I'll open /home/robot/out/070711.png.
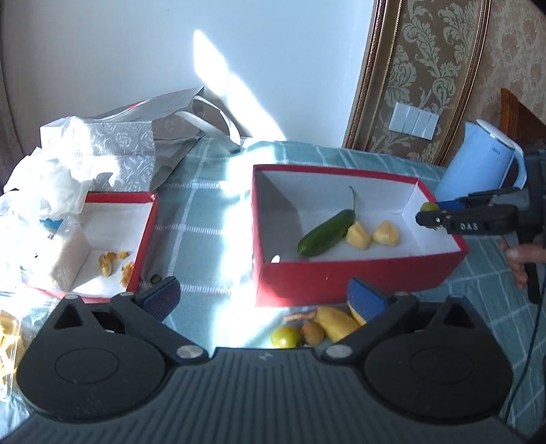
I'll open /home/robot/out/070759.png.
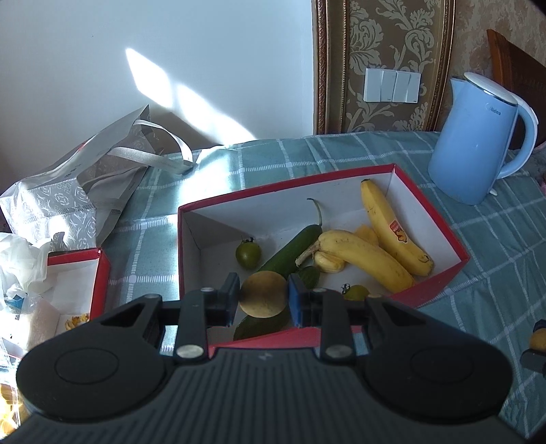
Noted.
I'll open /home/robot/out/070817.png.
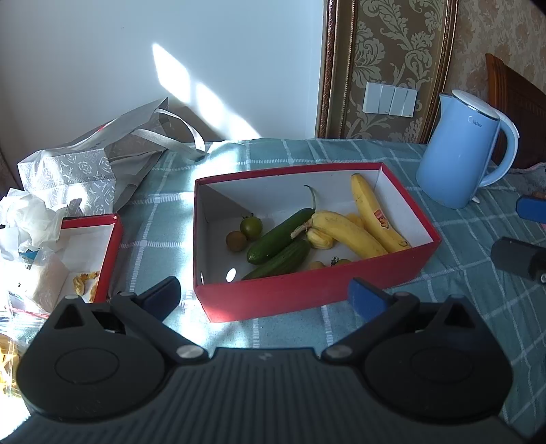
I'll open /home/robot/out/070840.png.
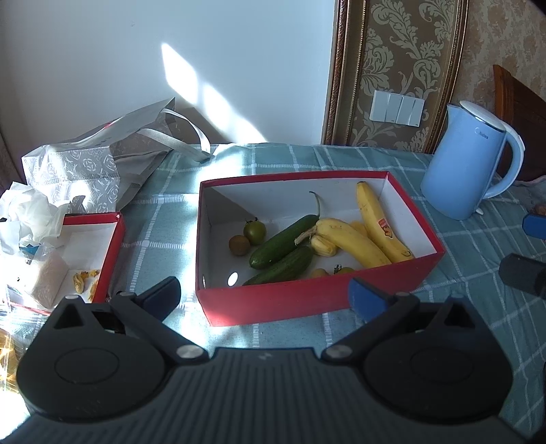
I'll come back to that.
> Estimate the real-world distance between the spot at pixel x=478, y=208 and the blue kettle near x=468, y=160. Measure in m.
The distance is about 0.152 m.
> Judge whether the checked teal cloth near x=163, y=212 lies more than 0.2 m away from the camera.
yes
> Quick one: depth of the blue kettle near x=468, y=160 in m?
0.366 m.
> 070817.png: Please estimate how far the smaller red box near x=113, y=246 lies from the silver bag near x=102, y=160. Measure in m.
0.149 m
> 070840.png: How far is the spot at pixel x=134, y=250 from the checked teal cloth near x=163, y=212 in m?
They're about 0.093 m apart.
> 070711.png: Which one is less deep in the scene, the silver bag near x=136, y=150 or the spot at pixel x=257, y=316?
The spot at pixel x=257, y=316 is in front.
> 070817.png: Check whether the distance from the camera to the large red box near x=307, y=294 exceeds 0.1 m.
yes
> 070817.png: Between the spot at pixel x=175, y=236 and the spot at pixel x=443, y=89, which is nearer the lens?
The spot at pixel x=175, y=236.
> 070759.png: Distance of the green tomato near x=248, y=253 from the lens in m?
0.324 m from the camera.
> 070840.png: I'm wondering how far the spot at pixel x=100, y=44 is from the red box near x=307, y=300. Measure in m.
0.818 m
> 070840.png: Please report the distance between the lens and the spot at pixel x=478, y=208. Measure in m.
Roughly 0.436 m from the viewpoint.
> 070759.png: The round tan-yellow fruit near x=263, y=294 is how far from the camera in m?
The camera is 0.134 m from the round tan-yellow fruit near x=263, y=294.
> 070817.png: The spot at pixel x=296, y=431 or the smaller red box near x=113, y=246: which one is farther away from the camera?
The smaller red box near x=113, y=246 is more distant.
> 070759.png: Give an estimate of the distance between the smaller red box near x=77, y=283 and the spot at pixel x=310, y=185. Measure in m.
Somewhere around 0.397 m.
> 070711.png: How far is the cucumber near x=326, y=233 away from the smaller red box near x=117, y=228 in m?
approx 0.327 m
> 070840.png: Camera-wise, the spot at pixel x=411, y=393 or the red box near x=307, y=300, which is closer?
The spot at pixel x=411, y=393 is closer to the camera.
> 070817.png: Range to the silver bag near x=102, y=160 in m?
The camera is 0.368 m from the silver bag near x=102, y=160.
